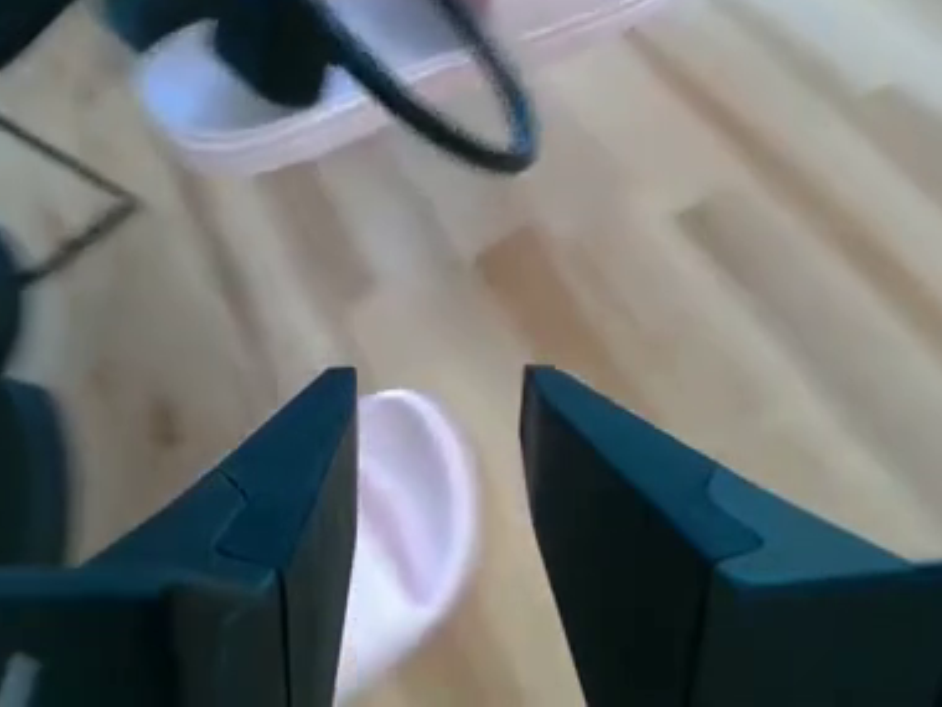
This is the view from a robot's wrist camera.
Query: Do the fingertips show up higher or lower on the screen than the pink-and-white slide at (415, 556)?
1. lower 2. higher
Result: 2. higher
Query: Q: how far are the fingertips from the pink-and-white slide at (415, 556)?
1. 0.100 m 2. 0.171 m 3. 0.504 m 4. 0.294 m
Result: 4. 0.294 m
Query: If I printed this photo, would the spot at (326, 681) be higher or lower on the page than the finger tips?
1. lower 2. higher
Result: 1. lower
